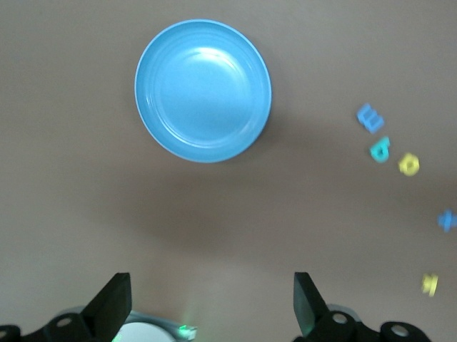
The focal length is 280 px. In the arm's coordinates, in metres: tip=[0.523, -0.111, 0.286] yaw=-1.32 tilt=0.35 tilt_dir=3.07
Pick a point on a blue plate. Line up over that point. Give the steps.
Blue plate: pixel (203, 85)
Spot straight below the gripper: (244, 139)
Gap right in the image ~ -0.061 m
Gap up in the image ~ 0.077 m
Image right, in the arm's axes = (cos(yaw), sin(yaw)) = (cos(-1.32), sin(-1.32)) = (0.248, -0.969)
Image up, in the arm's axes = (-sin(yaw), cos(yaw)) = (0.969, 0.248)
Move = gap right * image right + gap up * image up = -0.061 * (0.248, -0.969) + 0.077 * (0.969, 0.248) = (0.059, 0.078) m
Goal = tip + move = (0.523, -0.111) + (0.059, 0.078) = (0.582, -0.033) m
Length of the move = sqrt(0.059**2 + 0.078**2) = 0.098 m
Lined up to begin with (within 0.02 m)? 0.098 >= 0.02, so no
